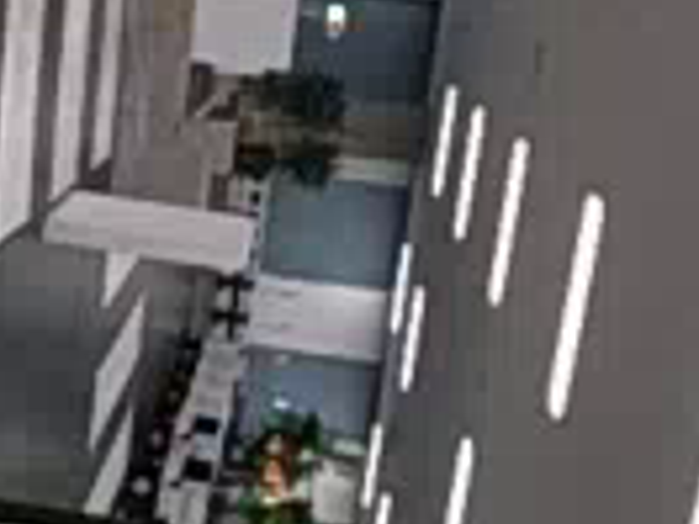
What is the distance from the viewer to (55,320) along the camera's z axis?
5.474 m

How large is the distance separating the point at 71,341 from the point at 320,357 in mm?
7518

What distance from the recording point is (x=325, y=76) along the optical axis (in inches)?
514.97

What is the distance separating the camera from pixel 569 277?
277.83 inches

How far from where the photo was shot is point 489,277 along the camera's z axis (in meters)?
9.232

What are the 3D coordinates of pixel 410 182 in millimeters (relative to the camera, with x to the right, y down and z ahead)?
(600, -885, 13155)

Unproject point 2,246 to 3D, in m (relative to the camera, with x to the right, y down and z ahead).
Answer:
(-1.319, -0.060, 4.232)

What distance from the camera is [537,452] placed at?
23.259ft

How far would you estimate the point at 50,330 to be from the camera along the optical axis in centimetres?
540.0

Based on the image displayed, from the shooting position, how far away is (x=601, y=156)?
6.743m

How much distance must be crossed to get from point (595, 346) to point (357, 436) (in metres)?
7.452

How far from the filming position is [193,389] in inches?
457.93

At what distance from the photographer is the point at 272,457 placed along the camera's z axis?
11017mm

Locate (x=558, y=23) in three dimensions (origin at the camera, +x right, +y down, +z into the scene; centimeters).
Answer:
(135.5, -162.2, 823.7)

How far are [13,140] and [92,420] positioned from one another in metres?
3.362
